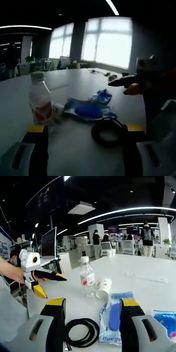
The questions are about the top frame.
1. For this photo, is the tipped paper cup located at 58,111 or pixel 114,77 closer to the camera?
the tipped paper cup located at 58,111
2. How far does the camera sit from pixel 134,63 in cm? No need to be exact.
197 cm
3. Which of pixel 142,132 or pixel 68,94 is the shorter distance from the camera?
pixel 142,132
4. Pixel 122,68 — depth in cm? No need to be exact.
220 cm
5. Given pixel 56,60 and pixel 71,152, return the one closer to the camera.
pixel 71,152
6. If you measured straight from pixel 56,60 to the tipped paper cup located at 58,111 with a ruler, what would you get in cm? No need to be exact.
406 cm
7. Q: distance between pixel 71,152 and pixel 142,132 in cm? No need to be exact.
18 cm
